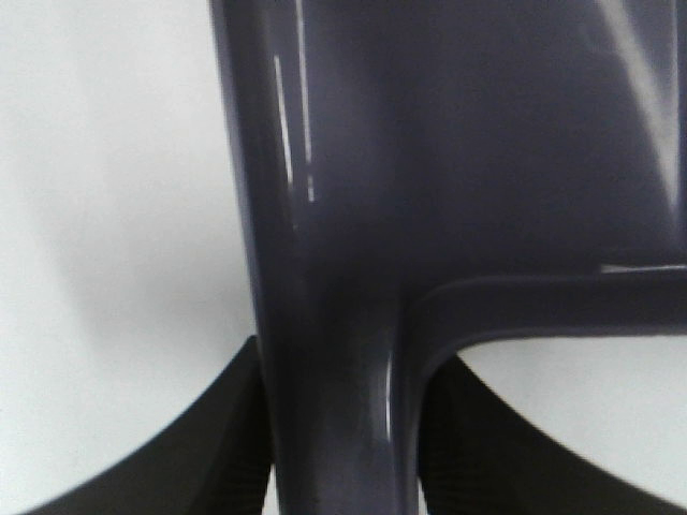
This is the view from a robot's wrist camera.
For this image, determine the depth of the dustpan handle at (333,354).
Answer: ~133 millimetres
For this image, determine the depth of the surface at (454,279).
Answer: ~126 millimetres
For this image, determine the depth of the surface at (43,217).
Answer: ~144 millimetres
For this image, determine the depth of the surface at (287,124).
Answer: ~120 millimetres
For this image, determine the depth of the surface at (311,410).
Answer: ~134 millimetres
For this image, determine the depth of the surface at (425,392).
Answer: ~103 millimetres
